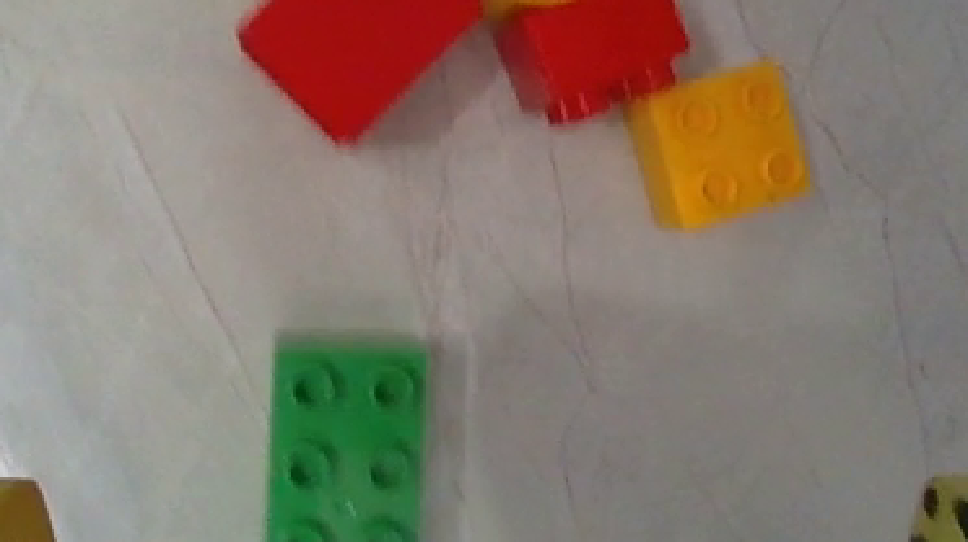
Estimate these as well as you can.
To push the red lego at pixel (x=354, y=19) closer to the yellow lego at pixel (x=717, y=149), which way in the camera image should the gripper shove it, right or left? -> right
To widen the gap between the yellow lego at pixel (x=717, y=149) and the flat green lego at pixel (x=343, y=496) by nudging only the flat green lego at pixel (x=343, y=496), which side of the flat green lego at pixel (x=343, y=496) do you touch, right or left, in the camera's view? -> right
If paint floods the photo upward from the bottom, does the red lego at pixel (x=354, y=19) stay clear of it longer than the flat green lego at pixel (x=343, y=496)? -> yes
